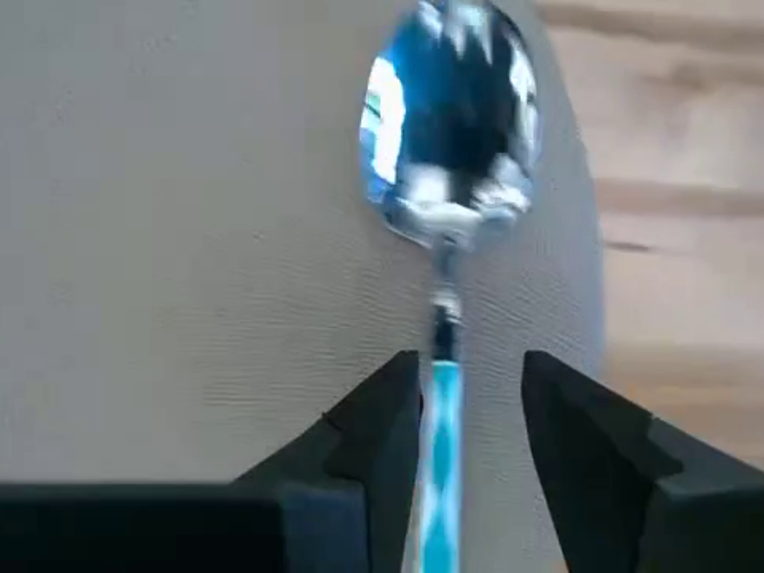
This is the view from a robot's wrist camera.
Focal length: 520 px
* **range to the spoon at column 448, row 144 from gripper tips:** 5.7 cm
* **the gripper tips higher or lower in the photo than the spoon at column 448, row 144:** lower
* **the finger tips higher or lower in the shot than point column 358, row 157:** lower
